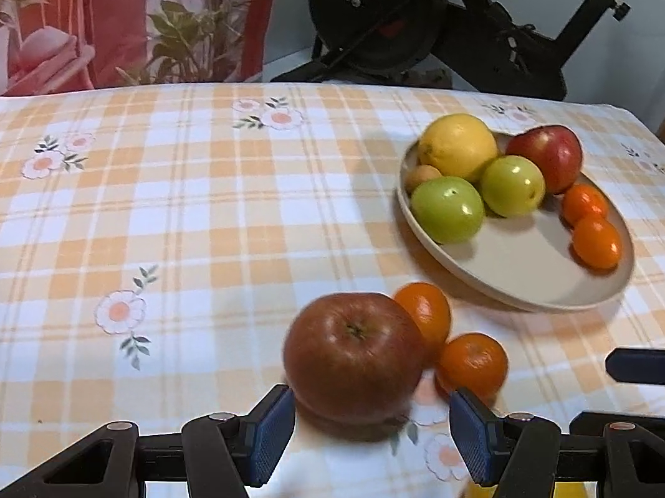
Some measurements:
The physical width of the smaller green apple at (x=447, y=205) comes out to 0.044 meters.
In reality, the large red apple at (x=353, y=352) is 0.063 meters wide.
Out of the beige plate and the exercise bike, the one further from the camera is the exercise bike.
